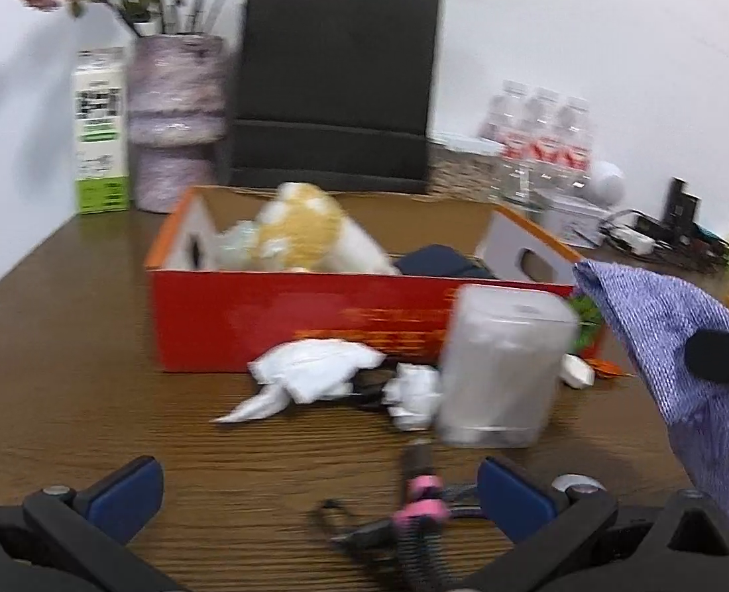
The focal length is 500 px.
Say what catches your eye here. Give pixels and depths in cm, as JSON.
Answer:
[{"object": "brown wooden table", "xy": [27, 372], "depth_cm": 27.4}]

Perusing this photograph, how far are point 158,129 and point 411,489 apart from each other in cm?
53.5

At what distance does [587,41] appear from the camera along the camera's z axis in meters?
0.706

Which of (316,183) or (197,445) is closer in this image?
(197,445)

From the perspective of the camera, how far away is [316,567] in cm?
18.4

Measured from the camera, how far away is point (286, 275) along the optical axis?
278mm

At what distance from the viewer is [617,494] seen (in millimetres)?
238

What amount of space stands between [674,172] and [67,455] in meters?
1.047

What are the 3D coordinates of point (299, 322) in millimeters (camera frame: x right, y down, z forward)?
(-39, 16, 295)

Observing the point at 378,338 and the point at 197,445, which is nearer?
the point at 197,445

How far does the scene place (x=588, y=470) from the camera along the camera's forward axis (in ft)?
0.842

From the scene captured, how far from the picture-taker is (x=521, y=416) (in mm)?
261

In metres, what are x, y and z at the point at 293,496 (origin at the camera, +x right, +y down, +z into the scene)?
(-0.033, 0.095, 0.219)

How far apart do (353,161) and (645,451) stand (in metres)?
0.492

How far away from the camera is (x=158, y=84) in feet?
1.767

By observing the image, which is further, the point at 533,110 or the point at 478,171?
the point at 533,110

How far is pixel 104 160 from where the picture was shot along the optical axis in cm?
58.7

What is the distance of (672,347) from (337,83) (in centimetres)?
53.3
